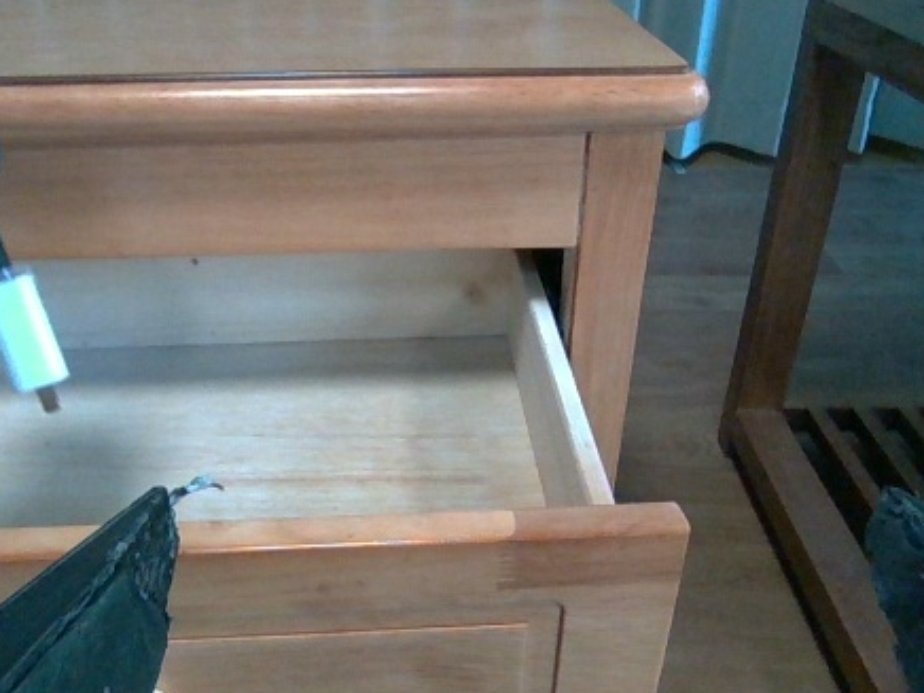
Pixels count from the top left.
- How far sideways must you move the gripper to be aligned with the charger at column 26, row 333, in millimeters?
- It comes to 155 millimeters left.
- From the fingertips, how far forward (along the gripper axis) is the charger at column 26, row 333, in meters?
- Estimated 0.180 meters.
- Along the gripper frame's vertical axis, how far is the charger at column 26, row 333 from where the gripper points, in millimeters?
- Go 84 millimeters down.
